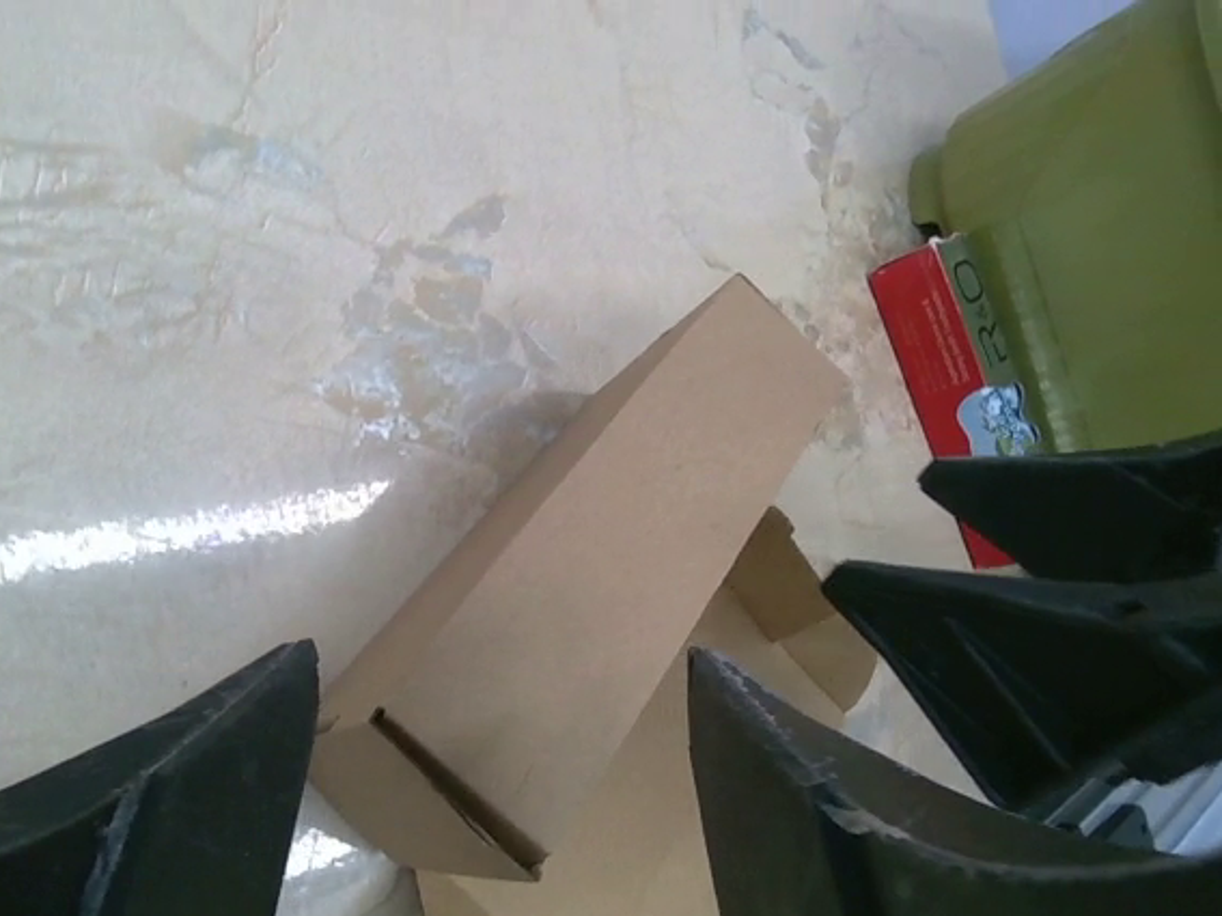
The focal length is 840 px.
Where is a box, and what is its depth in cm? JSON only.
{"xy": [975, 408], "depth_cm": 45.8}
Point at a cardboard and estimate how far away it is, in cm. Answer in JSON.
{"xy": [481, 716], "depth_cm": 17.9}
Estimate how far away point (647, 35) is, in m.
0.398
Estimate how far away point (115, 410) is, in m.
0.233
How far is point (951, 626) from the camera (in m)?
0.228
